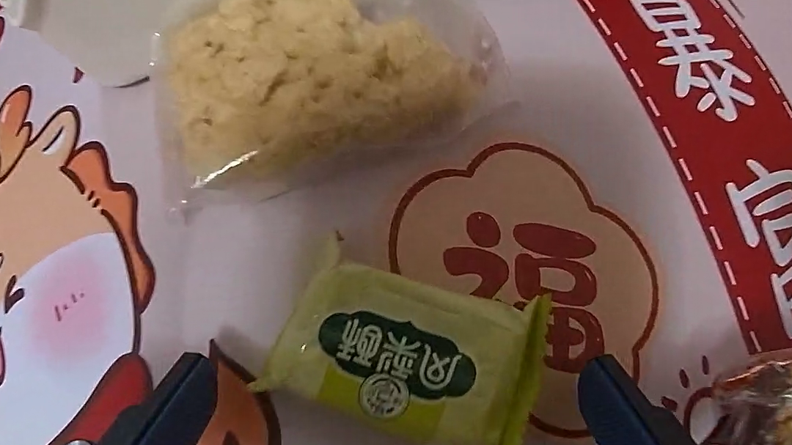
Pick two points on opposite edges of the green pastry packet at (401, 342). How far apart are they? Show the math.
Real size: about 6.3 cm
Edge pixels: (297, 301), (536, 396)
Size in the image = sqrt((536 - 297)^2 + (396 - 301)^2) = 257 px
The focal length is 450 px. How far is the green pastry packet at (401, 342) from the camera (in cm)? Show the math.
Depth = focal length * real size / size in the image = 450 * 6.3 / 257 = 11.0 cm
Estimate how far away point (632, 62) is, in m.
0.149
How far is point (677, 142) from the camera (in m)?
0.138
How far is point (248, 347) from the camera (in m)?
0.121
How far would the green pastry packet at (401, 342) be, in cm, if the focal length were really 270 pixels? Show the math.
Depth = focal length * real size / size in the image = 270 * 6.3 / 257 = 6.6 cm
